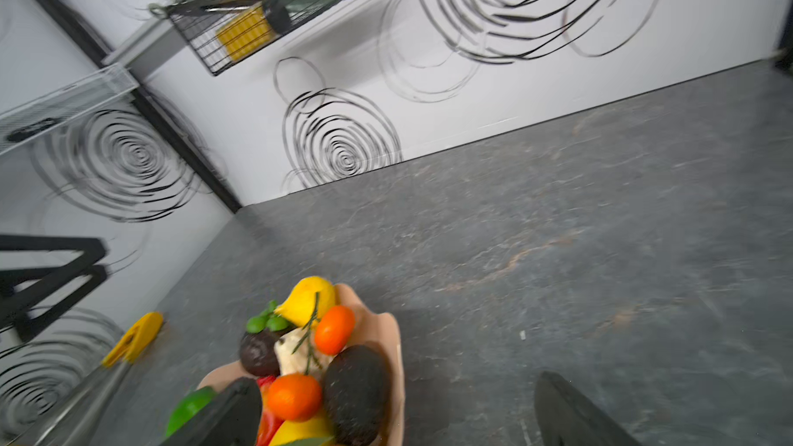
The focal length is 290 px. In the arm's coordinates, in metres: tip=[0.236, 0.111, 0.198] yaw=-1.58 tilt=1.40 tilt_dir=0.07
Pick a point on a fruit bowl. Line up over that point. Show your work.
Fruit bowl: pixel (376, 331)
Where the gripper would land: below the image
Offset right in the image ≈ -0.088 m
Offset up in the image ≈ 0.131 m
Image right, in the arm's axes = (cos(yaw), sin(yaw)) = (cos(-1.58), sin(-1.58)) = (-0.009, -1.000)
Image up, in the arm's axes = (-sin(yaw), cos(yaw)) = (1.000, -0.009)
Move = offset right × image right + offset up × image up = -0.088 × (-0.009, -1.000) + 0.131 × (1.000, -0.009) = (0.132, 0.087) m
Target = tip + move = (0.236, 0.111) + (0.132, 0.087) = (0.368, 0.198) m
Length of the move = √(0.132² + 0.087²) = 0.158 m
Already lined up (within 0.02 m)? 0.158 ≥ 0.02, so no
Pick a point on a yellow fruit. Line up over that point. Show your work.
Yellow fruit: pixel (297, 308)
Where the gripper would land: below the image
Offset right in the image ≈ -0.155 m
Offset up in the image ≈ 0.147 m
Image right, in the arm's axes = (cos(yaw), sin(yaw)) = (cos(-1.58), sin(-1.58)) = (-0.009, -1.000)
Image up, in the arm's axes = (-sin(yaw), cos(yaw)) = (1.000, -0.009)
Move = offset right × image right + offset up × image up = -0.155 × (-0.009, -1.000) + 0.147 × (1.000, -0.009) = (0.148, 0.154) m
Target = tip + move = (0.236, 0.111) + (0.148, 0.154) = (0.384, 0.265) m
Length of the move = √(0.148² + 0.154²) = 0.214 m
Already lined up (within 0.02 m)? 0.214 ≥ 0.02, so no
